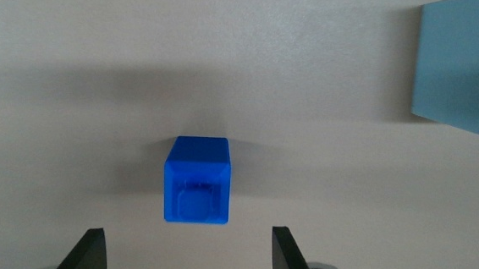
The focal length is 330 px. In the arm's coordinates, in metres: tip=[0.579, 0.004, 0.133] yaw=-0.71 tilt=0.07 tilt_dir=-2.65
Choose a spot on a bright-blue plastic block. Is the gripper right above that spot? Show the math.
Bright-blue plastic block: at (197, 165)
Spot straight below the gripper: (200, 173)
Offset right in the image ~ -0.002 m
Offset up in the image ~ 0.006 m
Image right, in the arm's axes = (cos(yaw), sin(yaw)) = (cos(-0.71), sin(-0.71)) = (0.758, -0.652)
Image up, in the arm's axes = (-sin(yaw), cos(yaw)) = (0.652, 0.758)
Move = offset right * image right + offset up * image up = -0.002 * (0.758, -0.652) + 0.006 * (0.652, 0.758) = (0.002, 0.006) m
Goal = tip + move = (0.579, 0.004) + (0.002, 0.006) = (0.581, 0.010) m
Length of the move = sqrt(0.002**2 + 0.006**2) = 0.006 m
Lined up (within 0.02 m)? 0.006 < 0.02, so yes
